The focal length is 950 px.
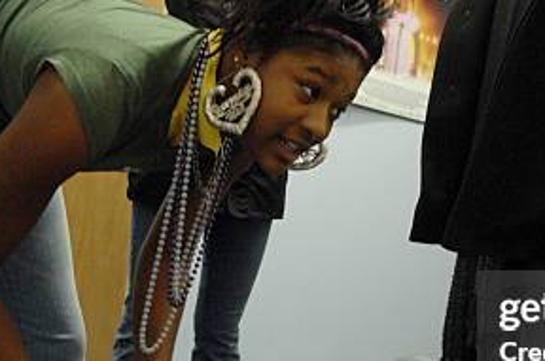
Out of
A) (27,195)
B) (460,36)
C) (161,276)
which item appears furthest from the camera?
(460,36)

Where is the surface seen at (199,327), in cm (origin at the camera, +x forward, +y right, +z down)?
(168, -13, 26)

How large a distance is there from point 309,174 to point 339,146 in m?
0.18

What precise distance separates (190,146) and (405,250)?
2.55 meters

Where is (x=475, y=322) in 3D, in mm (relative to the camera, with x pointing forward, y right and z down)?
(1202, 263, 184)

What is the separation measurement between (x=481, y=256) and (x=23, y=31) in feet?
2.03

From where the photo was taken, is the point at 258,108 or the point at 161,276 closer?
the point at 258,108

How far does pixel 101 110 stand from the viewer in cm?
84

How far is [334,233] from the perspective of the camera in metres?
3.09

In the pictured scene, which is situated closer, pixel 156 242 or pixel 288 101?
pixel 288 101

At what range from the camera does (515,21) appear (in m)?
1.23

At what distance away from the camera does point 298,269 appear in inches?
117

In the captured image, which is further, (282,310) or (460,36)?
(282,310)

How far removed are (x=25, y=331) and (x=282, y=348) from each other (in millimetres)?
1920

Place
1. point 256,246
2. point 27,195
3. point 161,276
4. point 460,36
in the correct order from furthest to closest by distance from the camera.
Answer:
point 256,246 → point 460,36 → point 161,276 → point 27,195

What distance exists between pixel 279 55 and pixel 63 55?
7.5 inches

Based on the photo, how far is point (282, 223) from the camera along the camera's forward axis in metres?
2.93

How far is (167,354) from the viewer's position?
3.47ft

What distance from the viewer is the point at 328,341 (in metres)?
3.15

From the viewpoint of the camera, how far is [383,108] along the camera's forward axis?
10.5 feet

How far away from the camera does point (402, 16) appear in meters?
3.22

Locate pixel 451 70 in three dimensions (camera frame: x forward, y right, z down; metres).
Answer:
(1.32, 0.25, -0.15)

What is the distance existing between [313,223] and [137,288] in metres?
1.91
